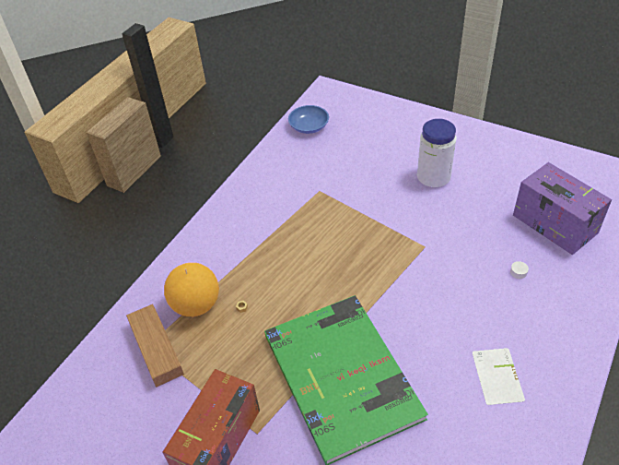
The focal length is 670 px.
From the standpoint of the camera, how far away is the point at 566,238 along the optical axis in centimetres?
107.8

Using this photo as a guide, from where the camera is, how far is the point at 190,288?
99.1 cm

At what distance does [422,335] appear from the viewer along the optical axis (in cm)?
99.9

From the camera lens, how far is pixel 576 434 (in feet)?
2.896

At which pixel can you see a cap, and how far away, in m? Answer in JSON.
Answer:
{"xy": [519, 269], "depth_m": 1.057}

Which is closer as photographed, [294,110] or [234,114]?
[294,110]

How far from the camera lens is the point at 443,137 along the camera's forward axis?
1123 millimetres

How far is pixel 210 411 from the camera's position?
0.851 meters

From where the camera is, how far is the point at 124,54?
248.0cm

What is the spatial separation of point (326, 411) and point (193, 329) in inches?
9.93

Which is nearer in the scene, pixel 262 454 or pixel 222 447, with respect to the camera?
pixel 222 447

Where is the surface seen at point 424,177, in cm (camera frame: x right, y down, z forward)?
(20.6, -9.8, 119.6)

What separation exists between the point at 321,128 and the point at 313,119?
0.050 m

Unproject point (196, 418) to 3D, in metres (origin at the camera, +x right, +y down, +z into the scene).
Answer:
(-0.143, 0.236, 0.846)

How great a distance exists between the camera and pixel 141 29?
222.5 centimetres

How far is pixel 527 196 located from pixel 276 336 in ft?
1.553

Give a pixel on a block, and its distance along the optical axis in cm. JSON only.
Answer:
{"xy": [155, 345], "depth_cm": 97.9}

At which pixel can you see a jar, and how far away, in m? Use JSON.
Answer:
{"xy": [437, 152], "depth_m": 1.142}

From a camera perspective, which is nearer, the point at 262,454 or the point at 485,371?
the point at 262,454

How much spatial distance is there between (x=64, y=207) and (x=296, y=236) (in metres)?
1.483

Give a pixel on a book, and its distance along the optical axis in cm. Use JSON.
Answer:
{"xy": [344, 379], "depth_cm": 93.7}
